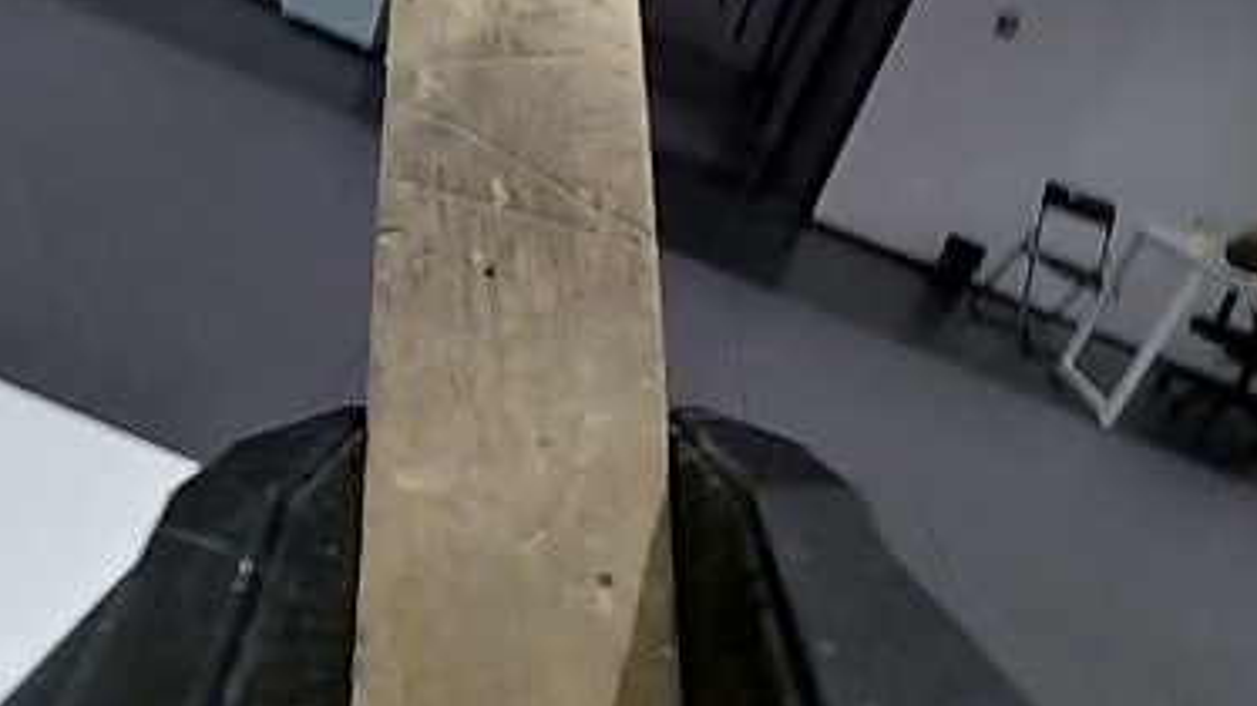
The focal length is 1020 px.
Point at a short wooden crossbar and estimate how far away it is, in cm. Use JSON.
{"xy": [509, 519], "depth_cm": 9.0}
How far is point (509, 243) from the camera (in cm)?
10.1
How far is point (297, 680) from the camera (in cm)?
7.2
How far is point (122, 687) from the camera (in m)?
0.060
